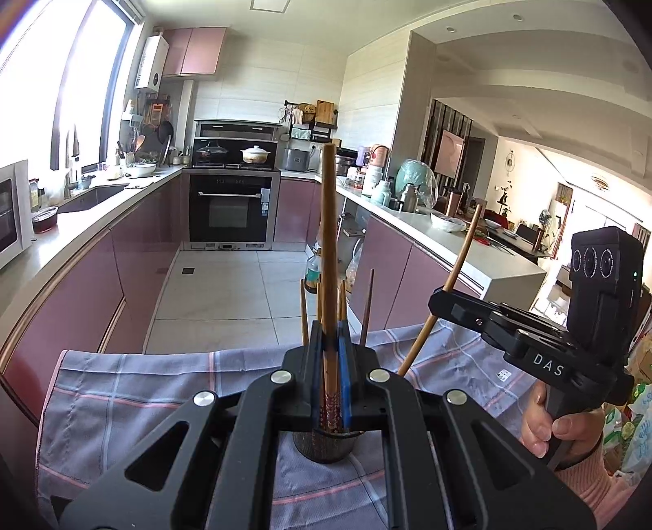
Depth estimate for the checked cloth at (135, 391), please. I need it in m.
Looks like 0.249 m.
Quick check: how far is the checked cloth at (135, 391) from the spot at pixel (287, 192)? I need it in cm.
It comes to 215.8 cm.
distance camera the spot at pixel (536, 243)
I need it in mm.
About 1852 mm from the camera.
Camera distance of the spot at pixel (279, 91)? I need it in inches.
Roughly 86.4 in from the viewpoint.
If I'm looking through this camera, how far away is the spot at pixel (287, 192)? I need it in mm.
Somewhere near 2235 mm.
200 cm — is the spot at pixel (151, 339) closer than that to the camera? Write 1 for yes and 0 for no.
1
